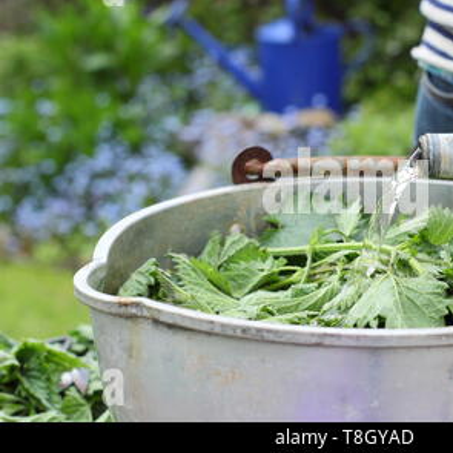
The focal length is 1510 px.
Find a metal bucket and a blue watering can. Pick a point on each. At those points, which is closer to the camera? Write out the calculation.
Metal bucket: pixel (343, 358), depth ≈ 87.0 cm
Blue watering can: pixel (287, 56), depth ≈ 299.3 cm
Depths: 87.0 < 299.3
Closer to the camera: metal bucket
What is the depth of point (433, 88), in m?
1.314
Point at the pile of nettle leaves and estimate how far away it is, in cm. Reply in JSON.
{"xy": [390, 267], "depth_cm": 98.1}
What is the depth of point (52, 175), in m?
2.779
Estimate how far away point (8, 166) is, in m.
2.827
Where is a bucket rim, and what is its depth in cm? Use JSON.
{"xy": [360, 337], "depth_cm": 86.3}
